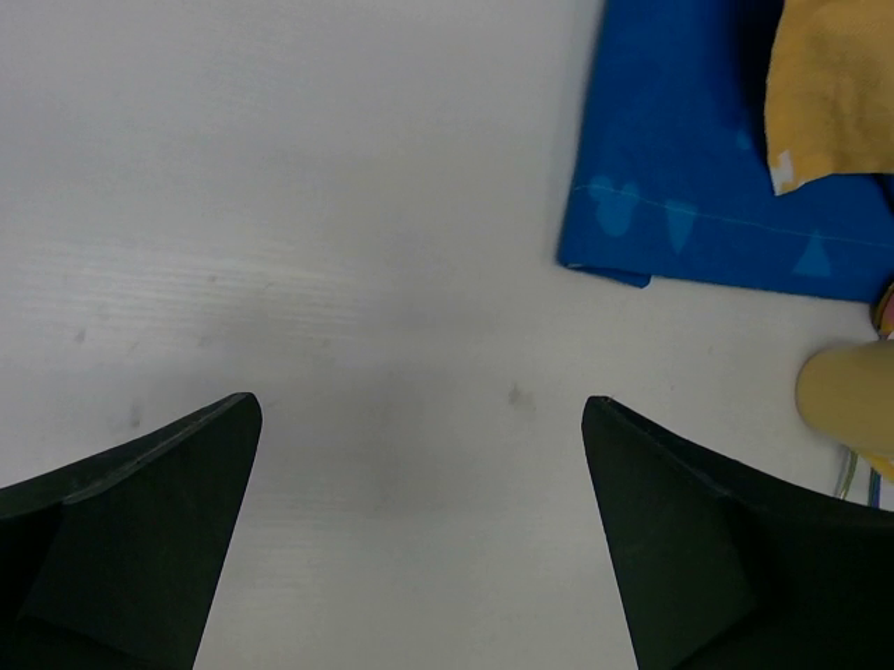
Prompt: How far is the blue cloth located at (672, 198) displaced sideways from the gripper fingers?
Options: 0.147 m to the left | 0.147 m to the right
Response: 0.147 m to the right

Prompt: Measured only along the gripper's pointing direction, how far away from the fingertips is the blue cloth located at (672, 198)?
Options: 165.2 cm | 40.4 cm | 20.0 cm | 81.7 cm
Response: 20.0 cm

